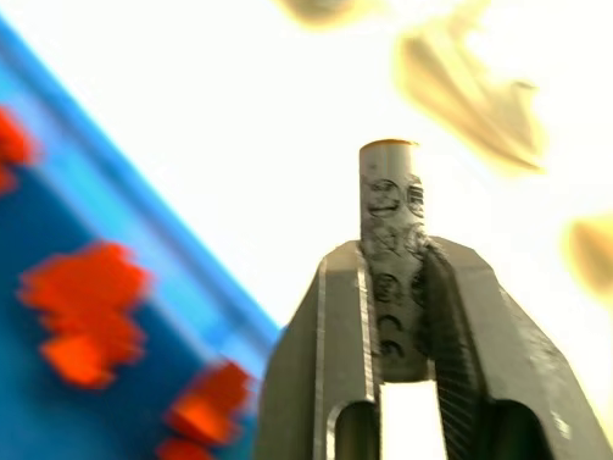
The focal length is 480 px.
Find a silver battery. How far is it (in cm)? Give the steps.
Position in the image: (393, 237)
Opposite edges: (392, 139), (396, 381)
Size in the image = √((396 − 392)² + (381 − 139)²) = 242 px
Physical size ≈ 4.7 cm
Distance = focal length × physical size / size in the image = 480 × 4.7 / 242 = 9.3 cm
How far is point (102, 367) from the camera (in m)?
0.197
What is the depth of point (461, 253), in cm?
8.5
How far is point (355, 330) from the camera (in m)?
0.066
